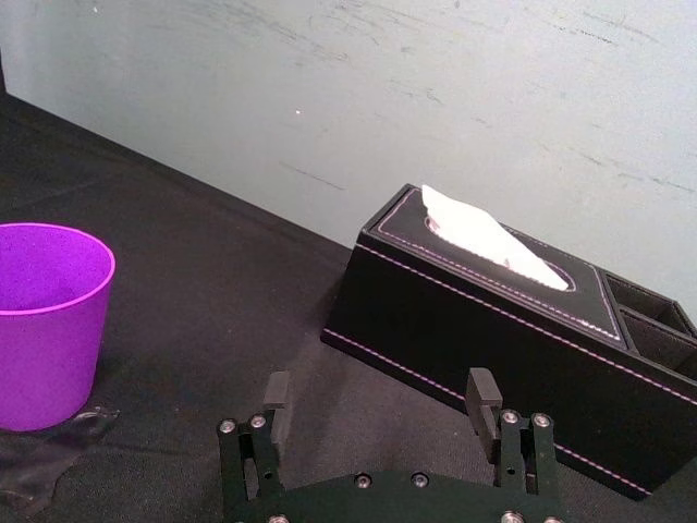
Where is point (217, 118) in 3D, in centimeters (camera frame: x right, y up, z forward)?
(-22.9, 25.4, 72.1)

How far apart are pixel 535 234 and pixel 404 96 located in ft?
0.895

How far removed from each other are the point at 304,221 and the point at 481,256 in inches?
19.28

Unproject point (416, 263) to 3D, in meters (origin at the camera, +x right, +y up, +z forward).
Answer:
(0.039, 0.003, 0.261)

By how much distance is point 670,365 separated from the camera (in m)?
0.295

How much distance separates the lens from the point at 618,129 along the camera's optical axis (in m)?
0.532

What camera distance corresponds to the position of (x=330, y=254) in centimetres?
41.9

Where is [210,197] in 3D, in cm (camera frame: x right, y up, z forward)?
(-14.5, 7.2, 43.8)

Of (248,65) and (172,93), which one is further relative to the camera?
(172,93)

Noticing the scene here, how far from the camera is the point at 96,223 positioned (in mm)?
346

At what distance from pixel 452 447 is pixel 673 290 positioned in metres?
0.506

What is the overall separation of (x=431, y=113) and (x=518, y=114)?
0.379 ft

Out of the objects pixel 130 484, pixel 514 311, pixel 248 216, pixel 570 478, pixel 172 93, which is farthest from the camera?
pixel 172 93

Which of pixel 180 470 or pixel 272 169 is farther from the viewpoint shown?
pixel 272 169

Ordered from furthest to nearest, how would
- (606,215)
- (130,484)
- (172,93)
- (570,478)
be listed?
(172,93) > (606,215) > (570,478) > (130,484)

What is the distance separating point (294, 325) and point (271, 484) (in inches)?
7.24

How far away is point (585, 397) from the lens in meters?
0.258

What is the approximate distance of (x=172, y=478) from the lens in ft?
0.660

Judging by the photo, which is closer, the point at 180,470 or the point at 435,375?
the point at 180,470

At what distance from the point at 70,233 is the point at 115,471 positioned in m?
0.113

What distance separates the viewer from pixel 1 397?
17.8cm

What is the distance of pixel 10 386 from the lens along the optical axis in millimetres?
174

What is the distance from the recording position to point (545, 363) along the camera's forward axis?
10.18 inches
